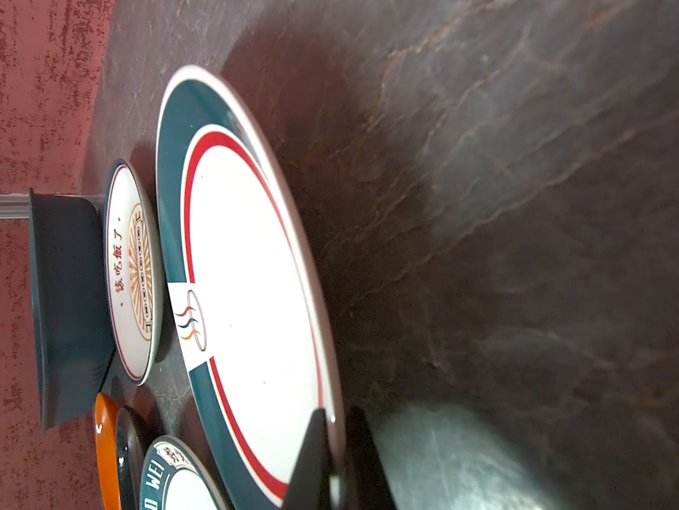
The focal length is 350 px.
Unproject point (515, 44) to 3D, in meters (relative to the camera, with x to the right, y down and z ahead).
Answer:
(0.040, -0.045, 0.078)

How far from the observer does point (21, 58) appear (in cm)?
41.5

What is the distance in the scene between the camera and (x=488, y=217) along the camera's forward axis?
0.286 ft

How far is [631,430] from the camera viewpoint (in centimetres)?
7.1

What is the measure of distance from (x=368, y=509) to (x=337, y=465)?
0.049 feet

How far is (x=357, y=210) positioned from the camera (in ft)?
0.389

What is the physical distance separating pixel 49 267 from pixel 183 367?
270 millimetres

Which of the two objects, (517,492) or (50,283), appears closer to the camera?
(517,492)

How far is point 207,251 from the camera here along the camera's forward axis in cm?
19.1

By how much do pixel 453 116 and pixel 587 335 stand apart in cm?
5.6

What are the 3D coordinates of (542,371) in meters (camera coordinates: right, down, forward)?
(0.045, 0.024, 0.082)

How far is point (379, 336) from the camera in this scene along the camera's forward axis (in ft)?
0.384

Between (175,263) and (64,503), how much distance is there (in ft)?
2.347

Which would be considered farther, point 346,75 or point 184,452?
point 184,452

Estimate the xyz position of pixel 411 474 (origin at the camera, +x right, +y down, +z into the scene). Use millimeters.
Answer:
(22, 62, 113)

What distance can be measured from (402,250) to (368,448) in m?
0.050

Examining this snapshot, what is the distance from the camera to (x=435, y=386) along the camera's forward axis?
10.3cm

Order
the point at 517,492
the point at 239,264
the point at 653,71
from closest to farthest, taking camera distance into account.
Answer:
the point at 653,71 < the point at 517,492 < the point at 239,264

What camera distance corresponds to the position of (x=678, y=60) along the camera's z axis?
6.0cm

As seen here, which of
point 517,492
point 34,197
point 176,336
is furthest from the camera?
point 34,197

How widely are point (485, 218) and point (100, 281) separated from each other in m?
0.490

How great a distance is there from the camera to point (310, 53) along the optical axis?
130 mm

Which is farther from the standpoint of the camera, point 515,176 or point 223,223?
point 223,223
